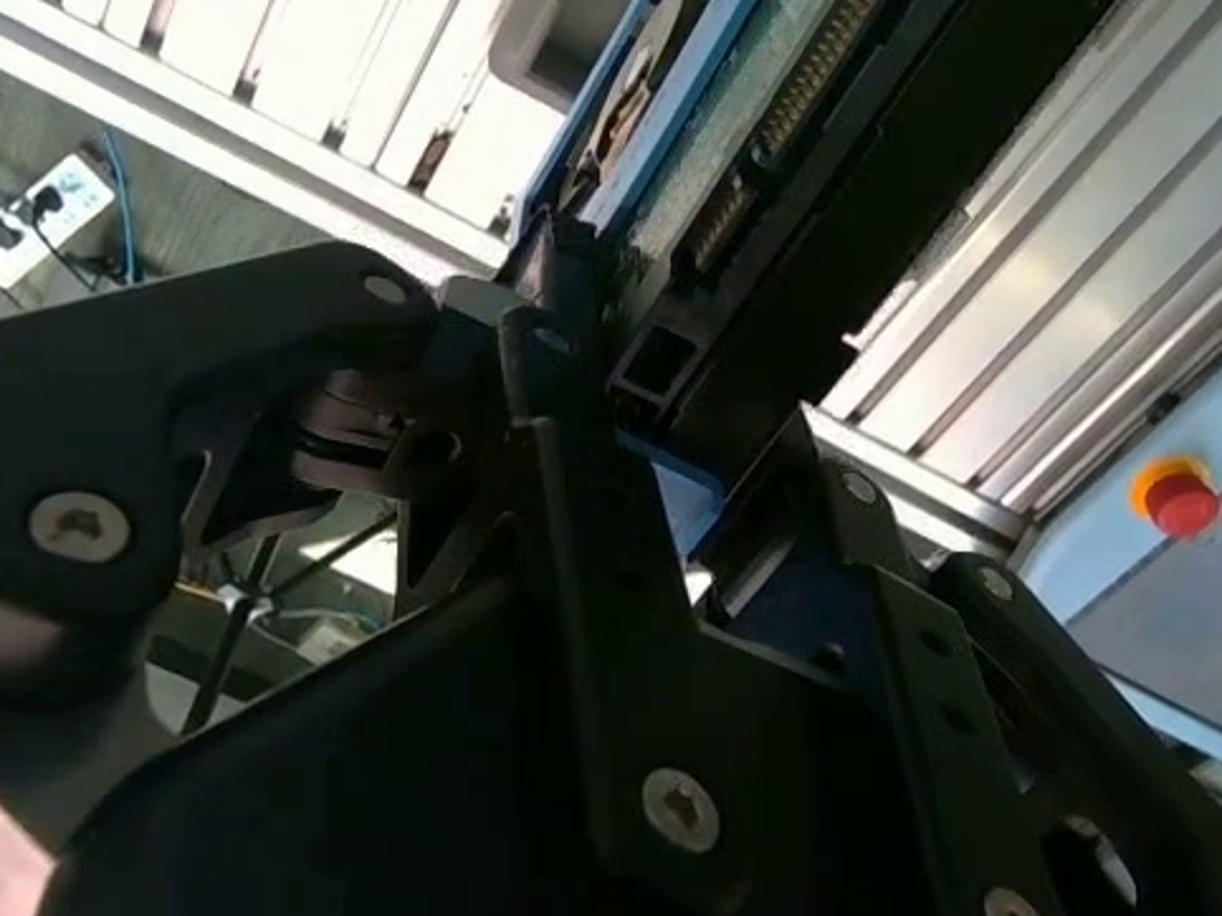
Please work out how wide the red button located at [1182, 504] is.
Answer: roughly 3.0 cm
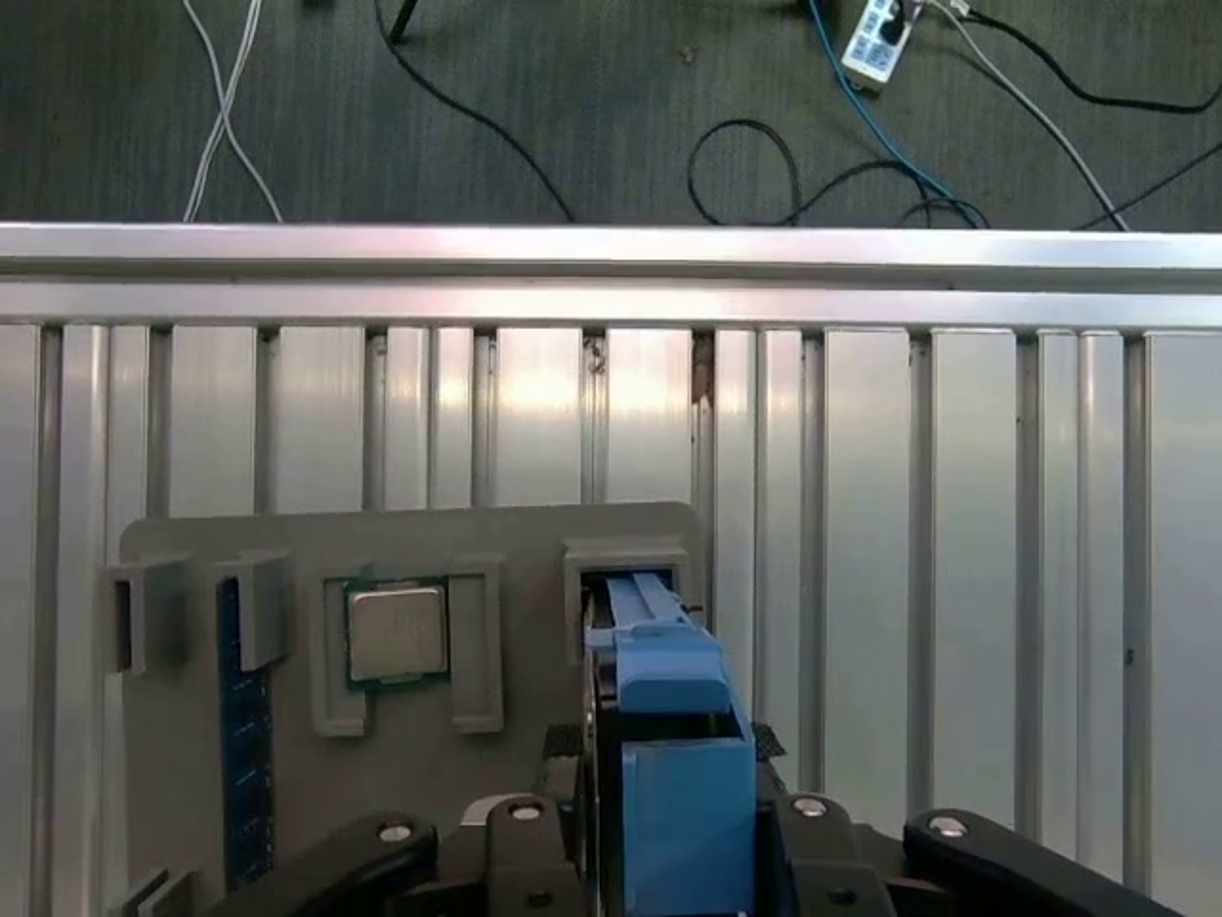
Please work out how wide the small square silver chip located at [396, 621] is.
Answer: roughly 3.2 cm
